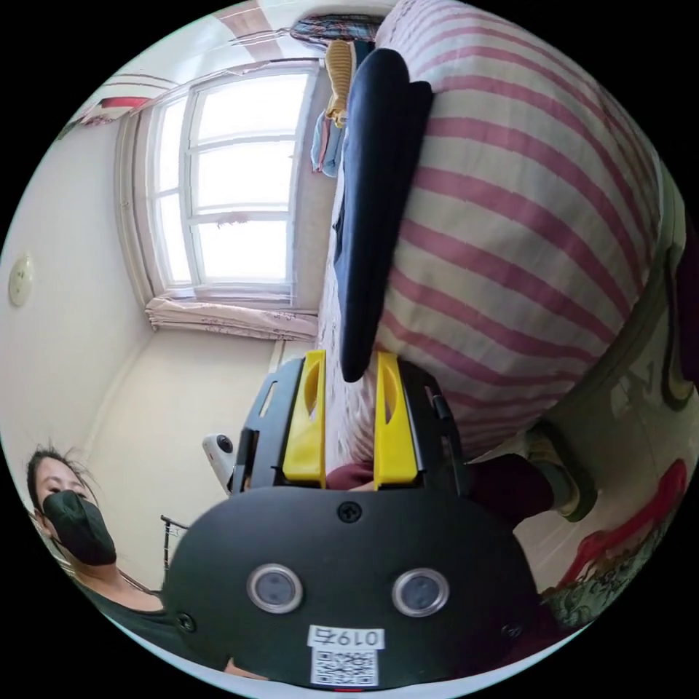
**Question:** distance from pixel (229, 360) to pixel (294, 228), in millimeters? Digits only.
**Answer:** 1832

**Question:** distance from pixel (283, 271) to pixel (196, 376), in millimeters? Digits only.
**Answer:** 1776

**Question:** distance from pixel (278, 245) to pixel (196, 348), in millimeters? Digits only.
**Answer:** 1839

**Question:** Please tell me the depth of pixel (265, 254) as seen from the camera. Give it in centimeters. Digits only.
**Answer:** 225.8

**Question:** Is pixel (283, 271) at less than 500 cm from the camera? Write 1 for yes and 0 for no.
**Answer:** 1

